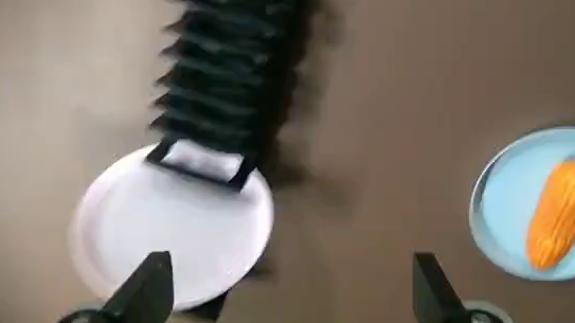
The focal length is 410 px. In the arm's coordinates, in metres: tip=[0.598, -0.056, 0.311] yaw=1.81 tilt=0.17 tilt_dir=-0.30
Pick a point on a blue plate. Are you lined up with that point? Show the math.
Blue plate: at (508, 187)
Going straight down, the gripper lands at: (336, 89)
Error right in the picture ≈ 0.196 m
Error up in the picture ≈ -0.112 m
Picture right, in the arm's axes = (cos(yaw), sin(yaw)) = (cos(1.81), sin(1.81)) = (-0.237, 0.972)
Picture up, in the arm's axes = (-sin(yaw), cos(yaw)) = (-0.972, -0.237)
Move = error right · picture right + error up · picture up = 0.196 · (-0.237, 0.972) + (-0.112) · (-0.972, -0.237) = (0.062, 0.217) m
Goal = tip + move = (0.598, -0.056) + (0.062, 0.217) = (0.660, 0.161) m
Distance to move = √(0.062² + 0.217²) = 0.226 m
Lined up (within 0.02 m)? 0.226 ≥ 0.02, so no
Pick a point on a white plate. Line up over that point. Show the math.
White plate: at (141, 209)
Going straight down, the gripper lands at: (336, 89)
Error right in the picture ≈ -0.198 m
Error up in the picture ≈ -0.113 m
Picture right, in the arm's axes = (cos(yaw), sin(yaw)) = (cos(1.81), sin(1.81)) = (-0.237, 0.972)
Picture up, in the arm's axes = (-sin(yaw), cos(yaw)) = (-0.972, -0.237)
Move = error right · picture right + error up · picture up = -0.198 · (-0.237, 0.972) + (-0.113) · (-0.972, -0.237) = (0.157, -0.166) m
Goal = tip + move = (0.598, -0.056) + (0.157, -0.166) = (0.755, -0.222) m
Distance to move = √(0.157² + (-0.166)²) = 0.228 m
Already lined up (within 0.02 m)? 0.228 ≥ 0.02, so no
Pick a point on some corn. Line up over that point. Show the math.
Corn: at (567, 201)
Going straight down, the gripper lands at: (336, 89)
Error right in the picture ≈ 0.241 m
Error up in the picture ≈ -0.107 m
Picture right, in the arm's axes = (cos(yaw), sin(yaw)) = (cos(1.81), sin(1.81)) = (-0.237, 0.972)
Picture up, in the arm's axes = (-sin(yaw), cos(yaw)) = (-0.972, -0.237)
Move = error right · picture right + error up · picture up = 0.241 · (-0.237, 0.972) + (-0.107) · (-0.972, -0.237) = (0.047, 0.260) m
Goal = tip + move = (0.598, -0.056) + (0.047, 0.260) = (0.645, 0.204) m
Distance to move = √(0.047² + 0.260²) = 0.264 m
Already lined up (within 0.02 m)? 0.264 ≥ 0.02, so no
